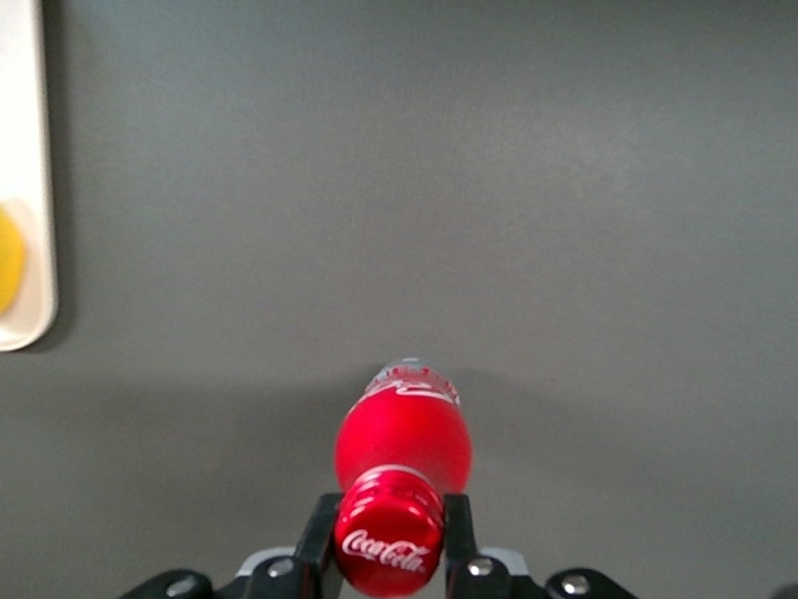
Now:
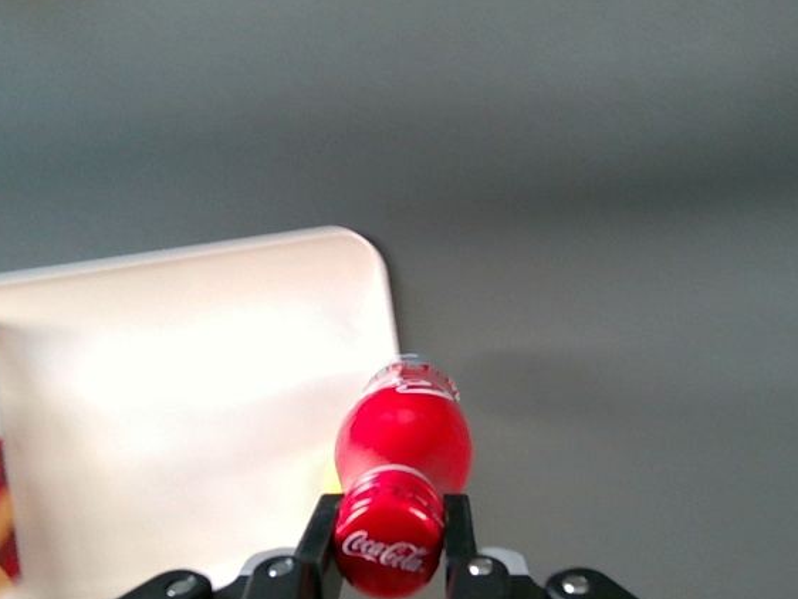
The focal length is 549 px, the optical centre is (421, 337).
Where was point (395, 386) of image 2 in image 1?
moved
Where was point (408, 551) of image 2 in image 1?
moved
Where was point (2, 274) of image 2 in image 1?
out of view
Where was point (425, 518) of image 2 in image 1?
moved
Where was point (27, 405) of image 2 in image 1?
out of view
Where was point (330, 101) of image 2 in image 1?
out of view
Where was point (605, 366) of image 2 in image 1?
[307, 151]
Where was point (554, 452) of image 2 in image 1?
[231, 249]
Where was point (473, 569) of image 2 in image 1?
on the gripper
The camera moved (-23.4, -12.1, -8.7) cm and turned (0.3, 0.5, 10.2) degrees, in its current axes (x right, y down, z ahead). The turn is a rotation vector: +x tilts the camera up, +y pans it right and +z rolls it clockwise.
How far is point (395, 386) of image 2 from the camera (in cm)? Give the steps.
Match in image 1: it moved, so can't triangulate
Estimated depth ~ 20.0 cm
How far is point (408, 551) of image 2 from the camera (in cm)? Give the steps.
Match in image 1: it moved, so can't triangulate
Estimated depth ~ 13.2 cm
